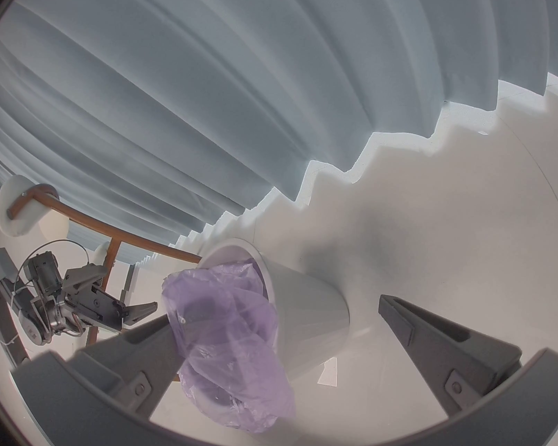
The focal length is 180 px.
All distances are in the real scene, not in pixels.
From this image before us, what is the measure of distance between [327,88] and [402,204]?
27.3cm

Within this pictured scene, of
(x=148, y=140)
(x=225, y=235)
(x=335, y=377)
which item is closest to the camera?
(x=335, y=377)

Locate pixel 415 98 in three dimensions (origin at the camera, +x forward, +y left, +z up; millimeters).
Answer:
(224, -244, 226)

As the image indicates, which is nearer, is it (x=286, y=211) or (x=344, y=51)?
(x=344, y=51)

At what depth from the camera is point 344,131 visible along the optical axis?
338 mm

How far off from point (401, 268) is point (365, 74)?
0.372 m

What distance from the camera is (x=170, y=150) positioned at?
41.6 centimetres

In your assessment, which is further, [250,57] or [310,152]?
[310,152]

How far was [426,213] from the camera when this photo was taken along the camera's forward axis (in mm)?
270

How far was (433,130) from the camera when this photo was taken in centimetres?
26.2

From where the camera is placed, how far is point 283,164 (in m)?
0.449

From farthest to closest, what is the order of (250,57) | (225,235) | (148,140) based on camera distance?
(225,235), (148,140), (250,57)

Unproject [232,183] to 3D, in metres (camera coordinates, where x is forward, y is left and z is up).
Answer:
(0.545, 0.144, 0.122)

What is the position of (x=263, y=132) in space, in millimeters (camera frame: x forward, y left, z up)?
(396, 40, 213)

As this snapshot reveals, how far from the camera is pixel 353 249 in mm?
359

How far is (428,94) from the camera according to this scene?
0.205 metres

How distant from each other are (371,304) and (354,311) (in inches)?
1.45

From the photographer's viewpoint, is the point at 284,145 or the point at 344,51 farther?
the point at 284,145

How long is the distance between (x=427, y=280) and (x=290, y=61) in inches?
16.87

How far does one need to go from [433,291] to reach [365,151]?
1.179 ft

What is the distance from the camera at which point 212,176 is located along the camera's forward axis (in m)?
0.508

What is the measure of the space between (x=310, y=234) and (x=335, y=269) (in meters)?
0.115

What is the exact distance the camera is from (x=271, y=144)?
41.7 cm
